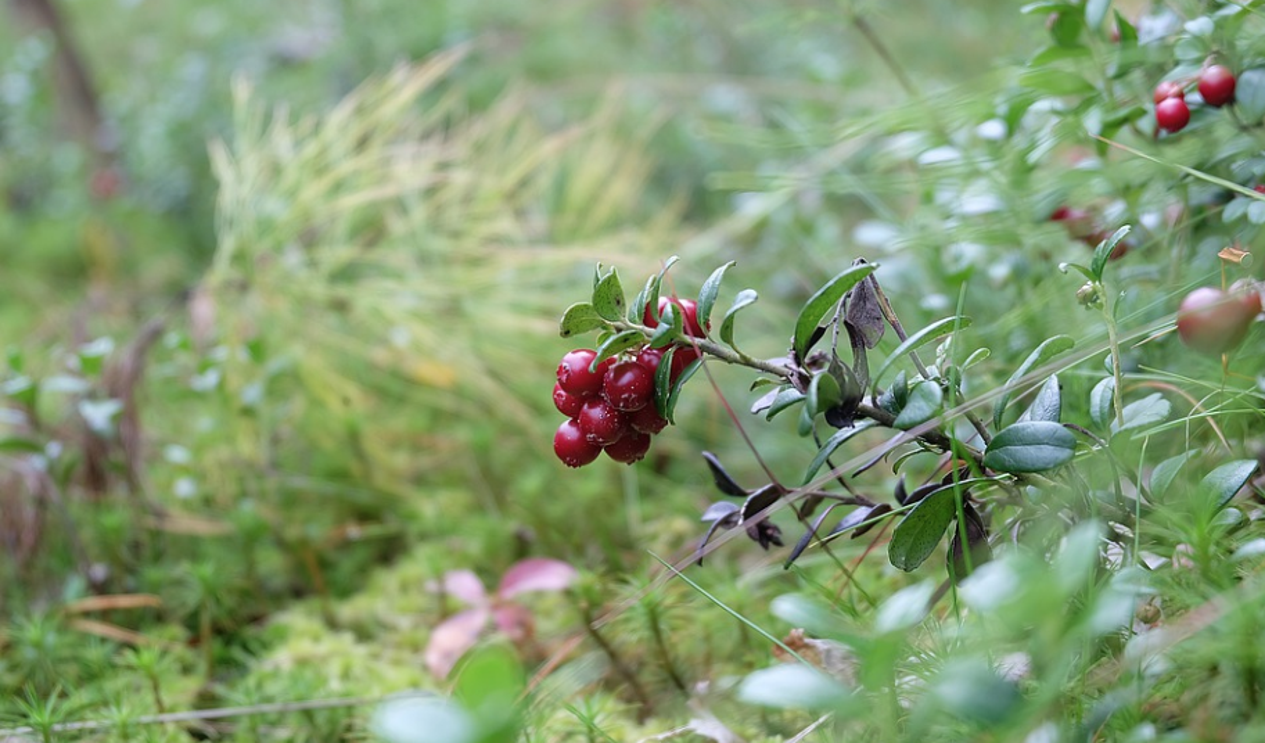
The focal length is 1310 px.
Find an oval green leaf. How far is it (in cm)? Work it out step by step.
Position in the image: (920, 341)
Edge pixels: (870, 379), (962, 315)
Apparent size = √((962 − 870)² + (379 − 315)²) = 112 px
Actual size ≈ 1.8 cm
Depth = focal length × actual size / apparent size = 1310 × 1.8 / 112 = 21.1 cm
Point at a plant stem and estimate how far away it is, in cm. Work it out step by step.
Position in the image: (1114, 354)
Edge pixels: (1100, 282), (1122, 426)
Apparent size = √((1122 − 1100)² + (426 − 282)²) = 146 px
Actual size ≈ 2.5 cm
Depth = focal length × actual size / apparent size = 1310 × 2.5 / 146 = 22.4 cm
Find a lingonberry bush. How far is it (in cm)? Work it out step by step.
Position in the image: (904, 405)
Edge pixels: (560, 383), (1253, 460)
Apparent size = √((1253 − 560)² + (460 − 383)²) = 697 px
Actual size ≈ 11.9 cm
Depth = focal length × actual size / apparent size = 1310 × 11.9 / 697 = 22.4 cm
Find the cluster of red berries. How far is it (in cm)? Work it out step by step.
Position in the image: (617, 395)
Edge pixels: (560, 459), (694, 305)
Apparent size = √((694 − 560)² + (459 − 305)²) = 204 px
Actual size ≈ 3.5 cm
Depth = focal length × actual size / apparent size = 1310 × 3.5 / 204 = 22.5 cm
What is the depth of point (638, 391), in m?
0.219
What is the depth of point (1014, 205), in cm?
32.0
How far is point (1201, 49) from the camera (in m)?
0.272
